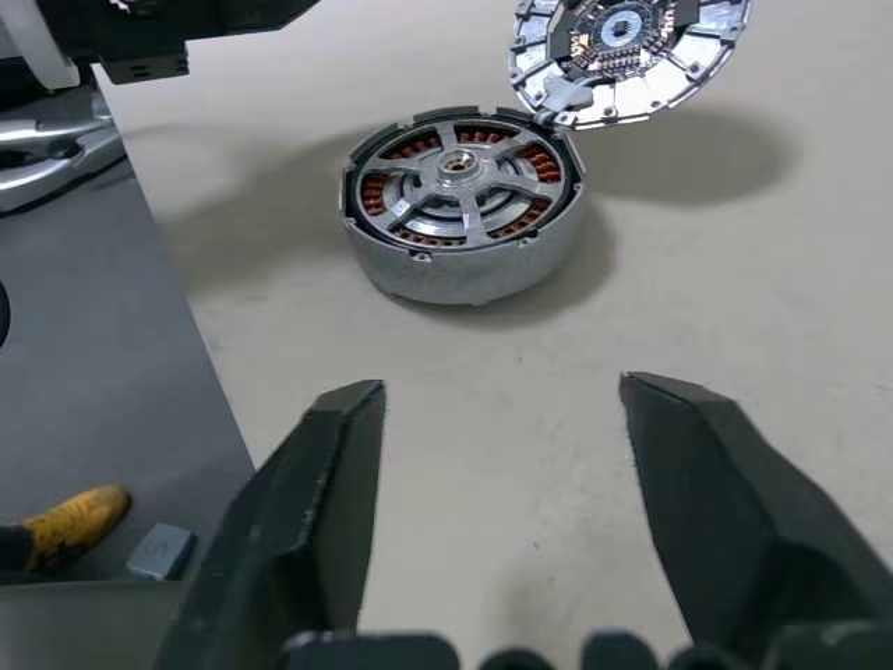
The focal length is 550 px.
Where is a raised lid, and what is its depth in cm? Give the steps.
Position in the image: (627, 49)
Endpoints: (508, 65), (723, 65)
Apparent size = 723 − 508 = 215 px
Actual size ≈ 7.7 cm
Depth = focal length × actual size ÷ apparent size = 550 × 7.7 ÷ 215 = 19.7 cm
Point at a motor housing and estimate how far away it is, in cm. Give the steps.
Position in the image: (463, 203)
Endpoints: (339, 205), (585, 205)
Apparent size = 585 − 339 = 246 px
Actual size ≈ 8.6 cm
Depth = focal length × actual size ÷ apparent size = 550 × 8.6 ÷ 246 = 19.2 cm
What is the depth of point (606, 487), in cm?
15.0
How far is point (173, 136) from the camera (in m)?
0.30
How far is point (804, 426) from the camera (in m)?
0.15
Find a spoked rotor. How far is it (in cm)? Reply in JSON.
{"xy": [461, 170], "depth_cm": 19.6}
